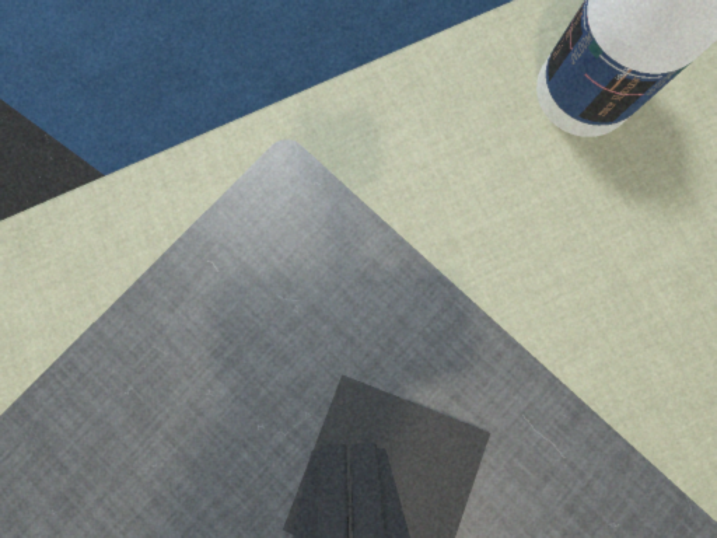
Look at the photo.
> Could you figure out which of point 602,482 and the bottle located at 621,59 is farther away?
point 602,482
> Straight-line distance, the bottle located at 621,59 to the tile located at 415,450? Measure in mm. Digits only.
195
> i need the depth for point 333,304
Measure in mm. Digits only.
290
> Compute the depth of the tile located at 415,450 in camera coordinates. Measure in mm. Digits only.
277
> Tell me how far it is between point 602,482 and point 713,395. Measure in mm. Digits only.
71
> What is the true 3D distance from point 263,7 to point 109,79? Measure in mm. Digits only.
216
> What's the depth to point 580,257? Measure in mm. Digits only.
295
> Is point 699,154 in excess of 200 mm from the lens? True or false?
True
